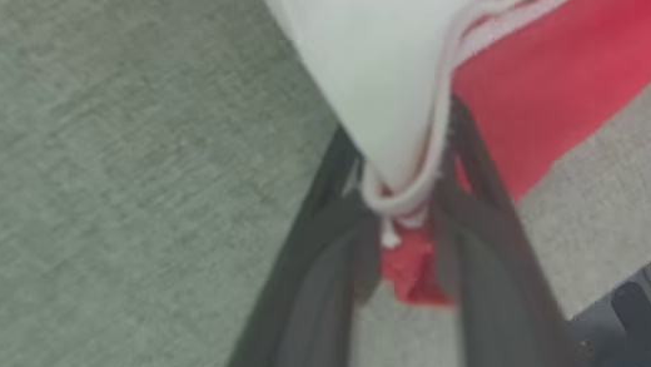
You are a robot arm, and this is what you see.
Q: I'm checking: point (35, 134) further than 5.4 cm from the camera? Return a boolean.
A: True
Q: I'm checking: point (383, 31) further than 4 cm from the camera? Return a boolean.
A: True
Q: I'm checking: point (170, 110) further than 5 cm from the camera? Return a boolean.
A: True
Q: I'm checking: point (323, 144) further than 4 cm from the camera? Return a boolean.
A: True
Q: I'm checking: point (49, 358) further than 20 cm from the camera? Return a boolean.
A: False
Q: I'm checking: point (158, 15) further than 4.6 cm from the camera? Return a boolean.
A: True
